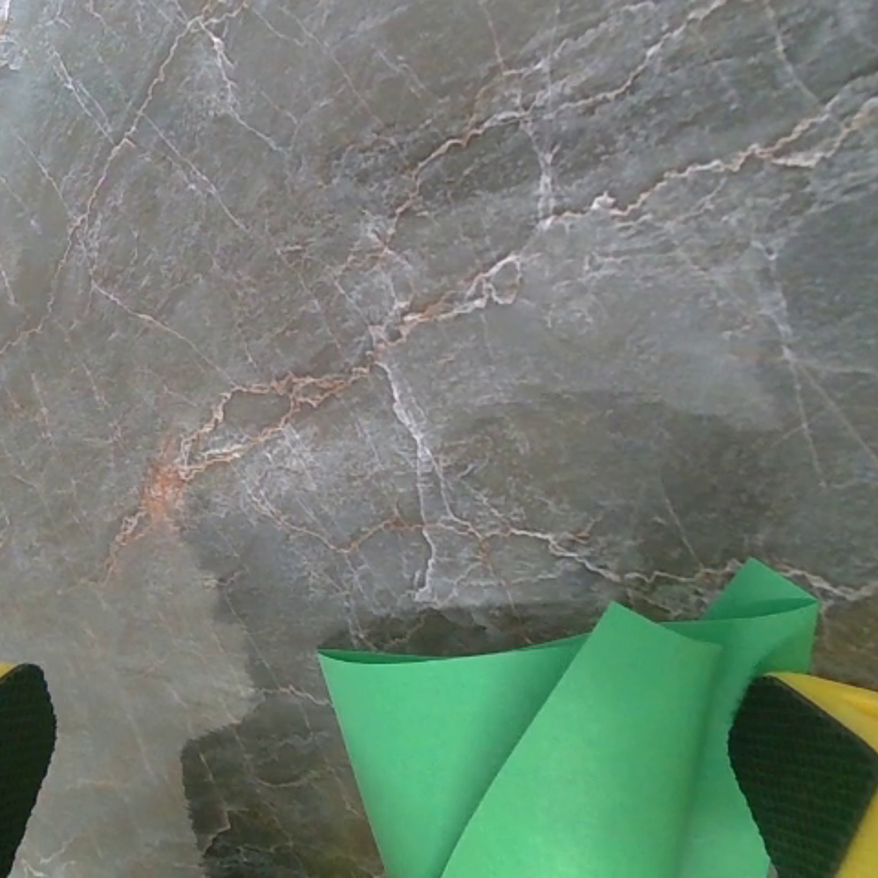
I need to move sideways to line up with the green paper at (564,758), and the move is 2.3 centimeters to the right.
